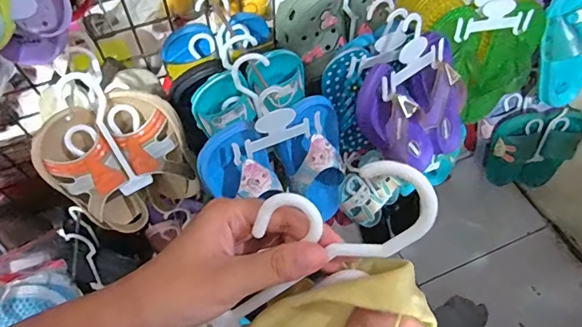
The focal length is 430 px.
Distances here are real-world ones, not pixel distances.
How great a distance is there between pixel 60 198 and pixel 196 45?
0.417m

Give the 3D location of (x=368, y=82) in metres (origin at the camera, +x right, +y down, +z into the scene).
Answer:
(0.092, -0.097, 0.509)

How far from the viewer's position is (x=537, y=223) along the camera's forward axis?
109.9 cm

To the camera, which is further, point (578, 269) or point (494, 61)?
point (578, 269)

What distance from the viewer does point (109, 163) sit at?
52.8 centimetres

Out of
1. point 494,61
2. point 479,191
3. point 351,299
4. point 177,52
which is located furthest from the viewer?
point 479,191

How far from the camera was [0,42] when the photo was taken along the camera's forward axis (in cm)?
29.7

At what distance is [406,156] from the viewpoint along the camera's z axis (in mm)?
589

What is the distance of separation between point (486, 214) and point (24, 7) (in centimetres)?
109.4

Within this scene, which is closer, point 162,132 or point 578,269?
point 162,132

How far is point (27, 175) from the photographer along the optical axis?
71.4 cm

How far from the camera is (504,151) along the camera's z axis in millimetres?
878

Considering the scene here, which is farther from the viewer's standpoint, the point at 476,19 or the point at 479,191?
the point at 479,191

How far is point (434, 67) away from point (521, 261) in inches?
28.50

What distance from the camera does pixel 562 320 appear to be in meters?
0.977

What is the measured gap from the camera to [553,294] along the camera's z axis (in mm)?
1006

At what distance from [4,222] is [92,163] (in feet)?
1.228

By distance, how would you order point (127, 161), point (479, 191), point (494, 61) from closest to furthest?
point (127, 161), point (494, 61), point (479, 191)

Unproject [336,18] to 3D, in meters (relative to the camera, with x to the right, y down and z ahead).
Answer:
(0.063, -0.201, 0.593)

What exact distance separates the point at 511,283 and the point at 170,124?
89.8 cm

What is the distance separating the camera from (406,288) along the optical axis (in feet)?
0.716

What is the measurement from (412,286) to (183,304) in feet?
0.387

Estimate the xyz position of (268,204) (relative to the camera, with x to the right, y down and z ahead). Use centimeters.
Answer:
(-1.2, 2.2, 23.3)
